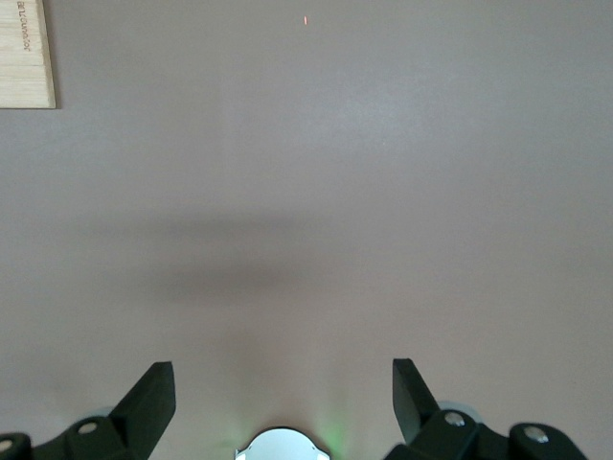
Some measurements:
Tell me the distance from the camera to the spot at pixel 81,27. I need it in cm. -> Around 59.2 cm.
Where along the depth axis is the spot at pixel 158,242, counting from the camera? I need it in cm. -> Around 66.1 cm.
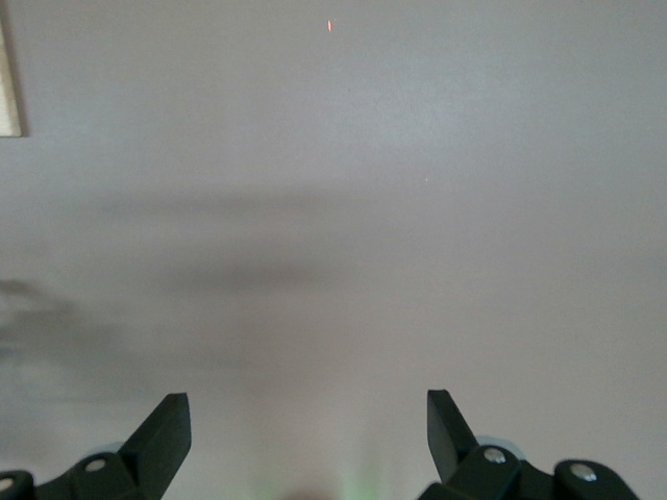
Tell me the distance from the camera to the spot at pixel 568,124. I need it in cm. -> Around 52.6 cm.
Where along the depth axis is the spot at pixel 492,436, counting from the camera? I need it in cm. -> Around 64.6 cm.
